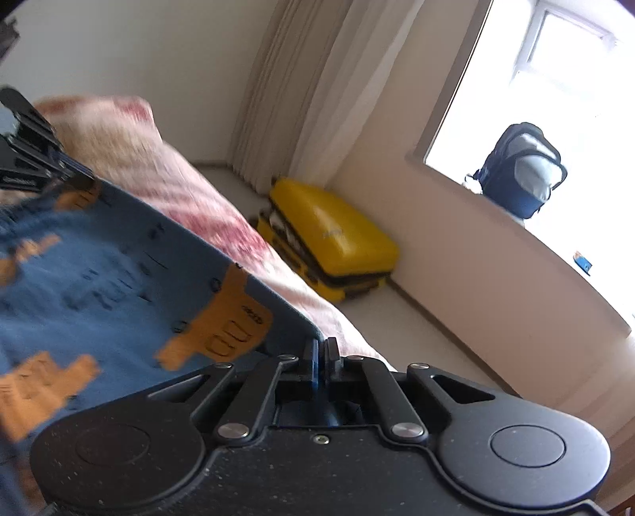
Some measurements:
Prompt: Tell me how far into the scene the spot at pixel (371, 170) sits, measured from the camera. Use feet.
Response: The spot at pixel (371, 170) has a depth from the camera of 4.7 feet.

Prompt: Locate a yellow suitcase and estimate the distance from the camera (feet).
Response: (329, 238), 3.9 feet

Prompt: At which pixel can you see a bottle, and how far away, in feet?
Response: I don't see a bottle.

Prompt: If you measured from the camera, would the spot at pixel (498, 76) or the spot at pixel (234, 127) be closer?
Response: From the camera's viewpoint, the closer of the spot at pixel (498, 76) and the spot at pixel (234, 127) is the spot at pixel (498, 76).

